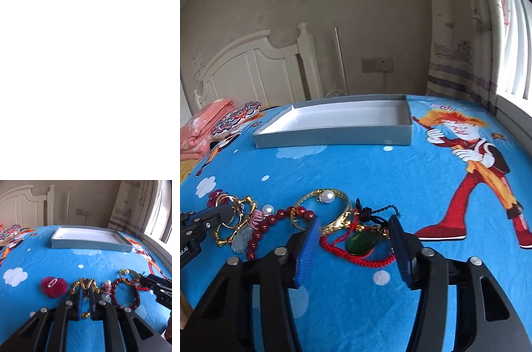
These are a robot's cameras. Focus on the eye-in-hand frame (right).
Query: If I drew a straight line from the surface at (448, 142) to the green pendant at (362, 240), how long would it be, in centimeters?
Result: Best guess: 20.2 centimeters.
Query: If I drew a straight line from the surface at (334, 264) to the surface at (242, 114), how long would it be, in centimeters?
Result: Best guess: 95.2 centimeters.
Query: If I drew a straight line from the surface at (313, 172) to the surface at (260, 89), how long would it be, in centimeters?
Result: Best guess: 117.4 centimeters.
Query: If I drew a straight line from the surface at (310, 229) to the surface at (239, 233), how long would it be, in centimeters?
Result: Best guess: 10.8 centimeters.
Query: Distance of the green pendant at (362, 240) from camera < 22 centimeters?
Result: Yes
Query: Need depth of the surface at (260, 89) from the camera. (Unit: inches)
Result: Around 37.9 inches.
